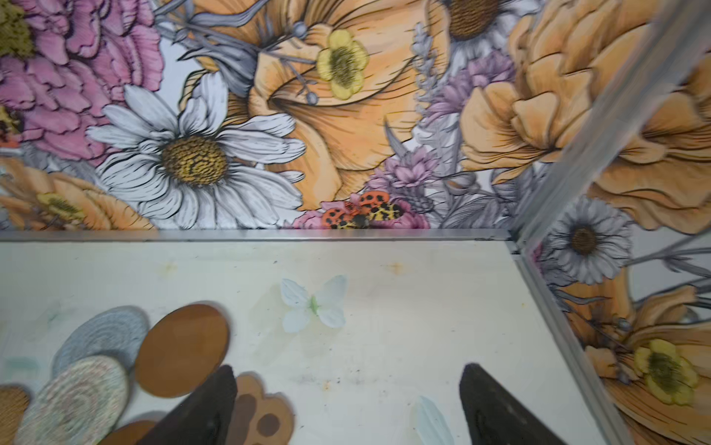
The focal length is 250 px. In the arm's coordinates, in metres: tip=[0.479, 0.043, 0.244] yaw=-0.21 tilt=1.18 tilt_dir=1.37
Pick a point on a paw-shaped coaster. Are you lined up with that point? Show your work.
Paw-shaped coaster: pixel (263, 416)
Spot straight below the gripper: (347, 435)
Gap right in the image ~ -0.094 m
Gap up in the image ~ 0.016 m
Image right, in the arm's axes = (cos(yaw), sin(yaw)) = (cos(-0.21), sin(-0.21)) = (0.978, -0.208)
Image up, in the arm's axes = (-sin(yaw), cos(yaw)) = (0.208, 0.978)
Move = gap right * image right + gap up * image up = -0.094 * (0.978, -0.208) + 0.016 * (0.208, 0.978) = (-0.089, 0.035) m
Target = tip + move = (0.479, 0.043) + (-0.089, 0.035) = (0.390, 0.078) m
Length of the move = sqrt((-0.089)**2 + 0.035**2) = 0.096 m
Lined up (within 0.02 m)? 0.096 >= 0.02, so no
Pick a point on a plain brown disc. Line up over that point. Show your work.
Plain brown disc: pixel (183, 348)
Spot straight below the gripper: (347, 435)
Gap right in the image ~ -0.213 m
Gap up in the image ~ 0.086 m
Image right, in the arm's axes = (cos(yaw), sin(yaw)) = (cos(-0.21), sin(-0.21)) = (0.978, -0.208)
Image up, in the arm's axes = (-sin(yaw), cos(yaw)) = (0.208, 0.978)
Move = gap right * image right + gap up * image up = -0.213 * (0.978, -0.208) + 0.086 * (0.208, 0.978) = (-0.190, 0.128) m
Target = tip + move = (0.479, 0.043) + (-0.190, 0.128) = (0.289, 0.171) m
Length of the move = sqrt((-0.190)**2 + 0.128**2) = 0.229 m
Lined up to begin with (within 0.02 m)? 0.229 >= 0.02, so no
